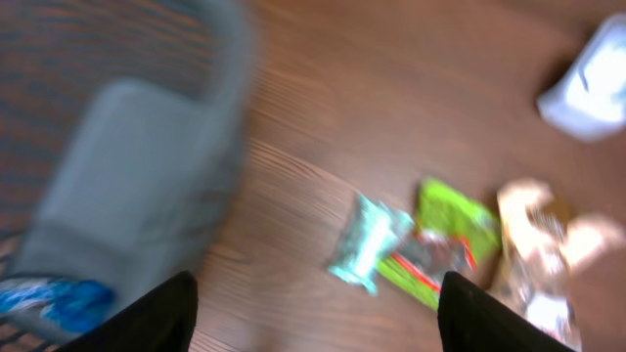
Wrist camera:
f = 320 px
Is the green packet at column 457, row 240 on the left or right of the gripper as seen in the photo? Right
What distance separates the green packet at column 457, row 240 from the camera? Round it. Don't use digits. Forty-three centimetres
